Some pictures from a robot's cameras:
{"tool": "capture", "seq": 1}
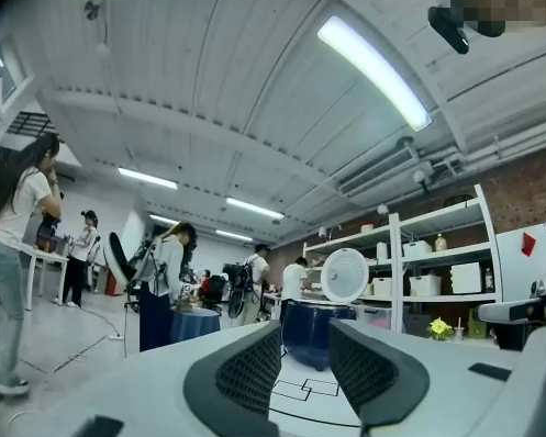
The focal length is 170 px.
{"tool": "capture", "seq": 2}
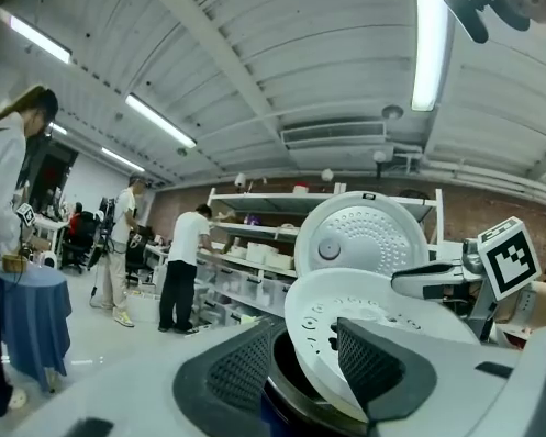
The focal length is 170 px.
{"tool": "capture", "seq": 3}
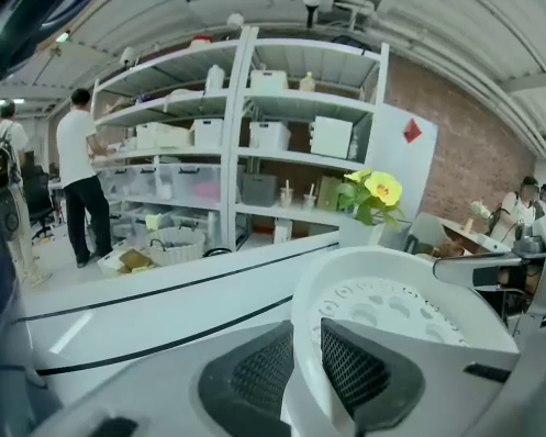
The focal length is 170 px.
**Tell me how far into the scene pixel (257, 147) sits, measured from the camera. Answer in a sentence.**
Measured from the camera, pixel (257, 147) is 1.19 metres away.

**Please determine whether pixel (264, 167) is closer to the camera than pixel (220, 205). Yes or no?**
no

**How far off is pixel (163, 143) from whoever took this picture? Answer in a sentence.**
The camera sees pixel (163, 143) at a depth of 1.20 metres.

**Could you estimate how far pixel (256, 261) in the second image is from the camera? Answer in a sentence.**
Pixel (256, 261) in the second image sits 1.76 metres from the camera.

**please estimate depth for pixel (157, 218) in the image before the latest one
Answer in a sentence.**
The distance from the camera to pixel (157, 218) in the image before the latest one comes out to 4.64 metres.

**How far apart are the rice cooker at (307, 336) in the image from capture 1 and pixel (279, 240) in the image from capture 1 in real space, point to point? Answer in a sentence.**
The straight-line distance between the rice cooker at (307, 336) in the image from capture 1 and pixel (279, 240) in the image from capture 1 is 5.44 metres.

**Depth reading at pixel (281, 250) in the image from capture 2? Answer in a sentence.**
Seen from the camera, pixel (281, 250) in the image from capture 2 lies at a depth of 2.37 metres.

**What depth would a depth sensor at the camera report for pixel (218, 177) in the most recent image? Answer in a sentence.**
The estimated depth of pixel (218, 177) in the most recent image from the camera is 1.21 metres.

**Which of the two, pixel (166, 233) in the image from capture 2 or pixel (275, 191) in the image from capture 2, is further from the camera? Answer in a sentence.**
Of pixel (166, 233) in the image from capture 2 and pixel (275, 191) in the image from capture 2, the more distant from the viewpoint is pixel (166, 233) in the image from capture 2.

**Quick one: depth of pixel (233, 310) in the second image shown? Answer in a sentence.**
Along the camera's viewing axis, pixel (233, 310) in the second image shown is 1.65 metres out.

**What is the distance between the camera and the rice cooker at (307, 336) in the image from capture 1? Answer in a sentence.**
The distance from the camera to the rice cooker at (307, 336) in the image from capture 1 comes out to 0.43 metres.

